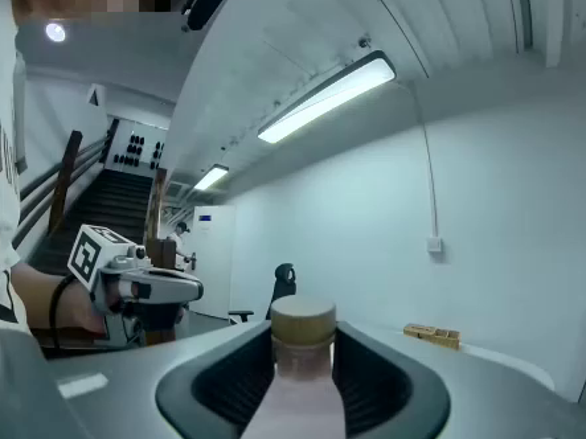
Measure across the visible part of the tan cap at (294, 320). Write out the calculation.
True size ≈ 3.3 cm
Edge pixels: (271, 320), (335, 320)
Size in the image = 335 − 271 = 64 px
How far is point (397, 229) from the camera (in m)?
1.360
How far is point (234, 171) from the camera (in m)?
3.555
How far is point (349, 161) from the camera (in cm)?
175.7
